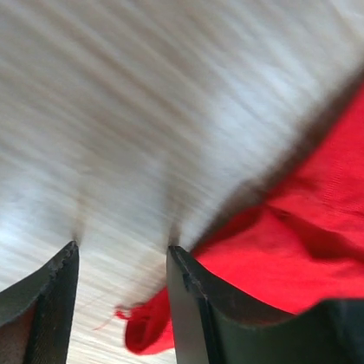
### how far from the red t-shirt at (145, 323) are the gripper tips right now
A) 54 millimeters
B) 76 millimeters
A)

